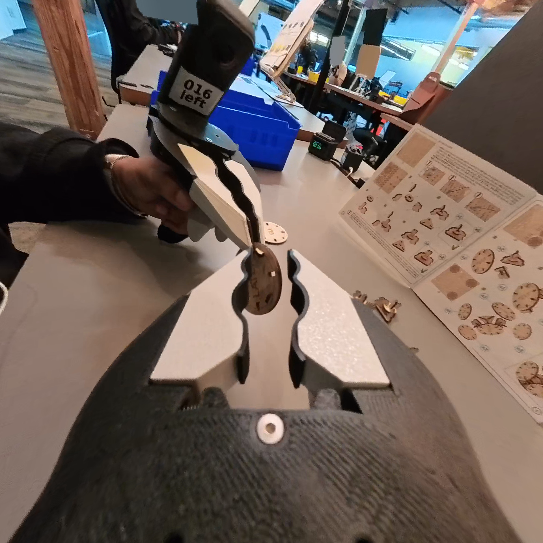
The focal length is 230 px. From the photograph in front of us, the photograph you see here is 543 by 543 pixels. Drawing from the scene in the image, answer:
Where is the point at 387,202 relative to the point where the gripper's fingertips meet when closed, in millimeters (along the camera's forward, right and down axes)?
(213, 186, -97)

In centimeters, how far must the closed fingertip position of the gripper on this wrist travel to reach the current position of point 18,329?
20.5

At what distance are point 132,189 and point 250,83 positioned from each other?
1482 millimetres

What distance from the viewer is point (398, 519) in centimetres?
3.9

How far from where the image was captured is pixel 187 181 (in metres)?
0.163

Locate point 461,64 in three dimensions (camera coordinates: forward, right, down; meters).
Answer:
(4.991, 4.154, -4.544)

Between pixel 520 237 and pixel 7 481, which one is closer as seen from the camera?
pixel 7 481

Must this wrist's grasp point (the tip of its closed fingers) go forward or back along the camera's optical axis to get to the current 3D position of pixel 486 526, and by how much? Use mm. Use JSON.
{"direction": "back", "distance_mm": 112}

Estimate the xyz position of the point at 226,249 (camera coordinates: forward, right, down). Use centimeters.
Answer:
(30.1, -6.0, -2.9)

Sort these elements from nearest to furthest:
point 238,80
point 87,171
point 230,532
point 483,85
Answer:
point 230,532
point 87,171
point 483,85
point 238,80

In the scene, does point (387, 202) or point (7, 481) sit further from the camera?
point (387, 202)

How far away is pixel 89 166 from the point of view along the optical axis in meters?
0.237

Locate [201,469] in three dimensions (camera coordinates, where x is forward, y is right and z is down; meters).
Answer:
(0.044, -0.013, 0.038)

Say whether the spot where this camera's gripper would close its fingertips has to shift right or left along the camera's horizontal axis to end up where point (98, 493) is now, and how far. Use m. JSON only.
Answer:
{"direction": "left", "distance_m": 0.031}

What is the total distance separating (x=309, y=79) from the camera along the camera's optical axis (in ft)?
11.698

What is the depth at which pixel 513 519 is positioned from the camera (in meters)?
0.169

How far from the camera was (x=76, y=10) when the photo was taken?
120.2 cm

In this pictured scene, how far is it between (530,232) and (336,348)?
335mm

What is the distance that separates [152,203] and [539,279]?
42.0 cm

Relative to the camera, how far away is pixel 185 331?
7.8 centimetres

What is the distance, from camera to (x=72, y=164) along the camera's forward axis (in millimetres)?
239

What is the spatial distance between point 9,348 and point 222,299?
192 mm

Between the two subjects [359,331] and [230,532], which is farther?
[359,331]

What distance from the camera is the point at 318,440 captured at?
4.8cm

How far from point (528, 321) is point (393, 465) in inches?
12.92

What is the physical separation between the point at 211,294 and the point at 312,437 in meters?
0.062

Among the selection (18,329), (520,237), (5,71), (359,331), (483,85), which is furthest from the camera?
(5,71)
